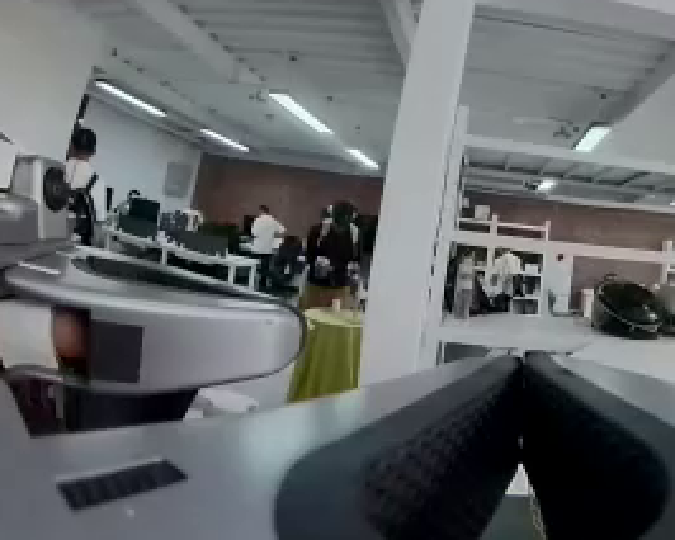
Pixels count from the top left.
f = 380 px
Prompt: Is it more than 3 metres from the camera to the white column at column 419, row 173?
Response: no

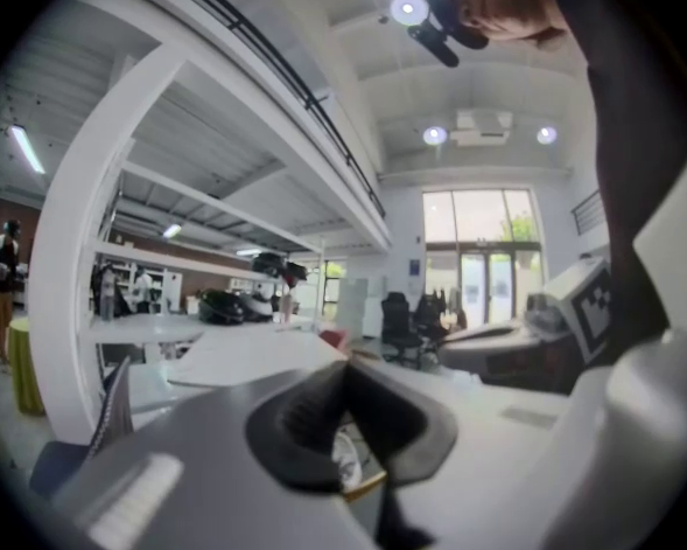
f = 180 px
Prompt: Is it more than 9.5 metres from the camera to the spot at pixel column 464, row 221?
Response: no

